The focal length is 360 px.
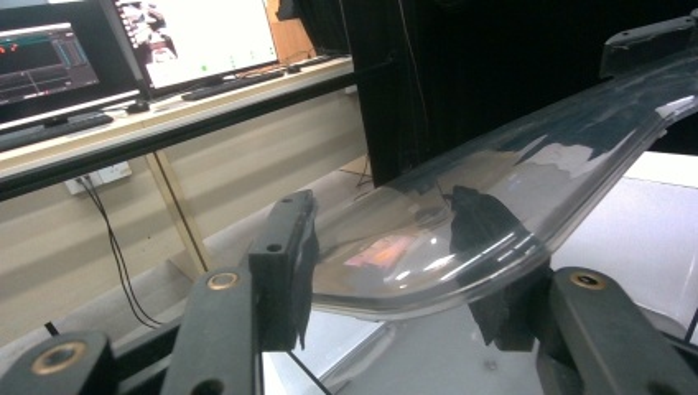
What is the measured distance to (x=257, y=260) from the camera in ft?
0.236

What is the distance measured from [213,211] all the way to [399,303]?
142.9cm

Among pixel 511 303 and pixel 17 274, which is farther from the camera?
pixel 17 274

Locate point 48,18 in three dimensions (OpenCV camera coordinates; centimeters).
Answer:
(-101.4, -60.3, 119.7)

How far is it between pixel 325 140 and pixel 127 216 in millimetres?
875

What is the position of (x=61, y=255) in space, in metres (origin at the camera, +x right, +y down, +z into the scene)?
(-0.873, 0.176, 1.074)

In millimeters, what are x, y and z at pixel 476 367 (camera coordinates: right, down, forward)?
(84, 112, 235)

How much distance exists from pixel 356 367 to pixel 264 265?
0.210 metres

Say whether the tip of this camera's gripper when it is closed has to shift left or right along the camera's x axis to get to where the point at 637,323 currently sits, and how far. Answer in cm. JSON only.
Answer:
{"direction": "right", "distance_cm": 3.5}

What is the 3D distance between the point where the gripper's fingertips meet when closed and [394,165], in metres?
1.435

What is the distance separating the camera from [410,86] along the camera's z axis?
136.4 centimetres

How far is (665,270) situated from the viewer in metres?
0.279

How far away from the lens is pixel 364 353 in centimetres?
26.1

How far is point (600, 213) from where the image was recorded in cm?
36.1

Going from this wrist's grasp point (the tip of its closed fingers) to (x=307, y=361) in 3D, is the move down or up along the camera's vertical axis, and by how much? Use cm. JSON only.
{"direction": "down", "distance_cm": 11.4}

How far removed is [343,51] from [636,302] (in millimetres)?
1839

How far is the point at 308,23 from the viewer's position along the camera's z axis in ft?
6.384

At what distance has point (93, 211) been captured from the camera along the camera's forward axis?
43.19 inches

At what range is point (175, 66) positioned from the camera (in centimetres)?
145.2

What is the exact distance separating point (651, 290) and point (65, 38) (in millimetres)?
1670

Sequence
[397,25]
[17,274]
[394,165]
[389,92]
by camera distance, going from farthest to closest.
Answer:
[394,165] > [389,92] > [397,25] > [17,274]

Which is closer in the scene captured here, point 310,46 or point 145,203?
point 145,203

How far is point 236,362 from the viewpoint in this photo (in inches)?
1.95

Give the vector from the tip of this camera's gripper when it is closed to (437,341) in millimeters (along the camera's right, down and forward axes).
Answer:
(54, 97, 146)

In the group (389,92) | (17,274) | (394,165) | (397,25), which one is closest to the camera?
(17,274)

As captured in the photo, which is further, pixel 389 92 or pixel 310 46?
pixel 310 46

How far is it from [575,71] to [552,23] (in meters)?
0.163
